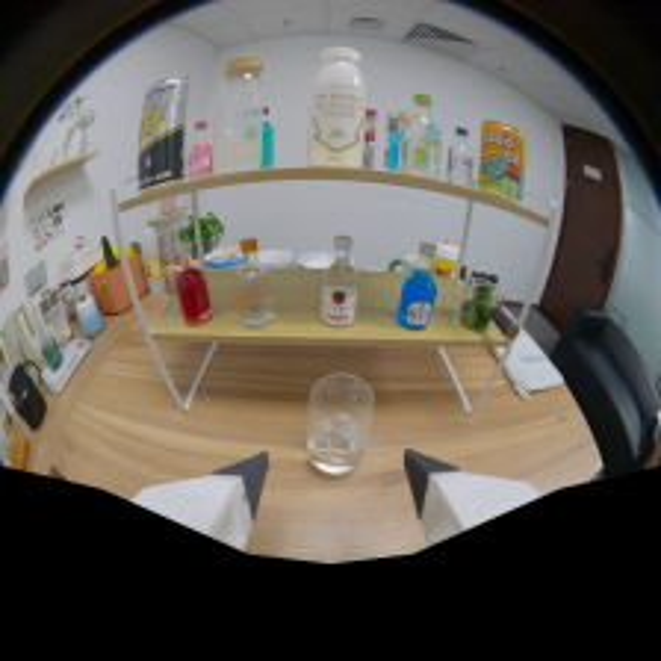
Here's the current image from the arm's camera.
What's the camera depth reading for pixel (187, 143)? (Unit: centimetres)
119.7 cm
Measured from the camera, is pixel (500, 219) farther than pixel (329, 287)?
Yes
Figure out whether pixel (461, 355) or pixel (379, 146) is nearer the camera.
Pixel (461, 355)
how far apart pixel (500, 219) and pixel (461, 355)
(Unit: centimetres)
214.5 cm
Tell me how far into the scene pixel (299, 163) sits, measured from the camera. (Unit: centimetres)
162.3 cm
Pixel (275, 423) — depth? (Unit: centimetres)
36.2 cm
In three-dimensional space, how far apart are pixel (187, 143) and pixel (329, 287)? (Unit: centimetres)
187.5 cm
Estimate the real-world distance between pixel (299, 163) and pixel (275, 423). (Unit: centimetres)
189.1 cm
